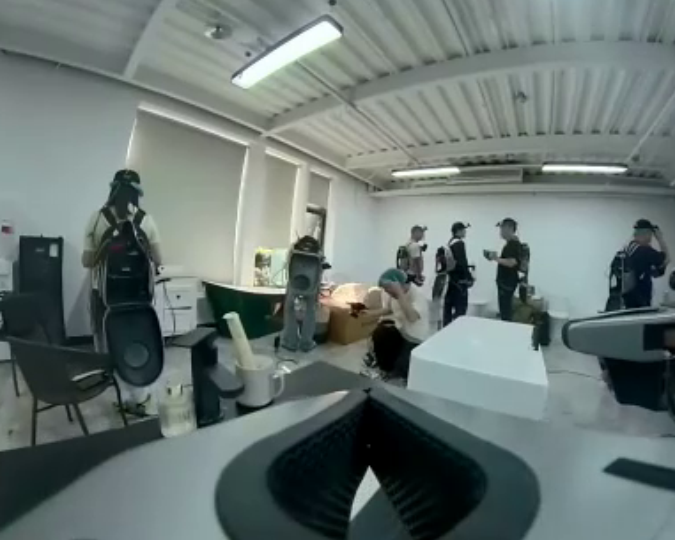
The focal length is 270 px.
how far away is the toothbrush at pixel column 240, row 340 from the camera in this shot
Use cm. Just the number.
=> 59
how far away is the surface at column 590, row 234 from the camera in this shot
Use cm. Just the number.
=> 330
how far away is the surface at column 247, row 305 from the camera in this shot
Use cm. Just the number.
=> 301
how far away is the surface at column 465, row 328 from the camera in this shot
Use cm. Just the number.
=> 206
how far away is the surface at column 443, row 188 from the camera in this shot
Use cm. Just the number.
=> 453
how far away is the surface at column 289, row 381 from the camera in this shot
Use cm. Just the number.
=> 67
